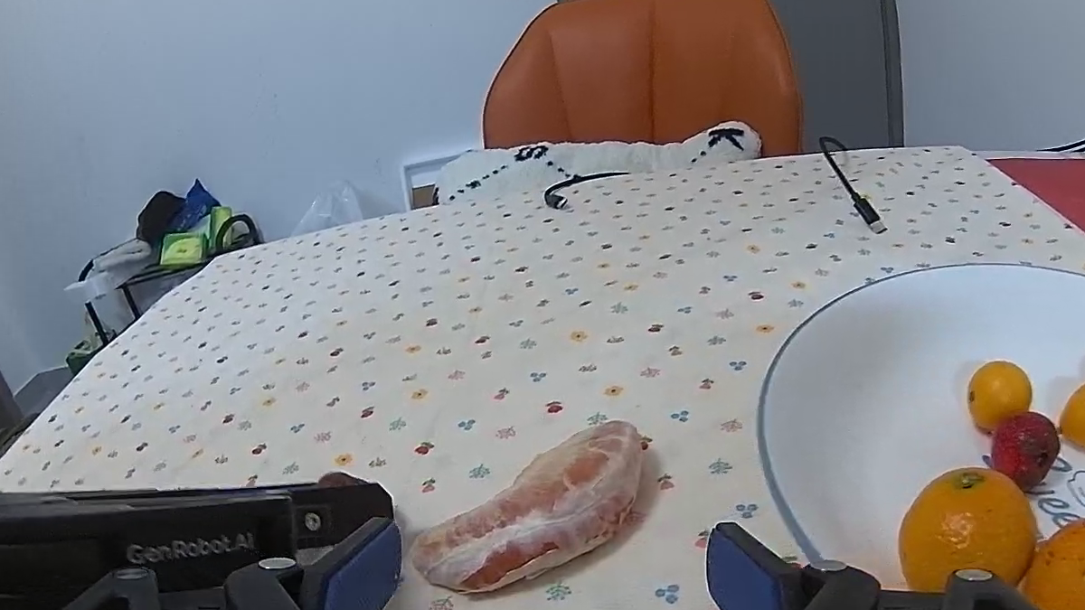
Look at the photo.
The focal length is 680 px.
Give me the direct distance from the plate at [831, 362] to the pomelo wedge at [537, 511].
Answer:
Looks like 113 millimeters.
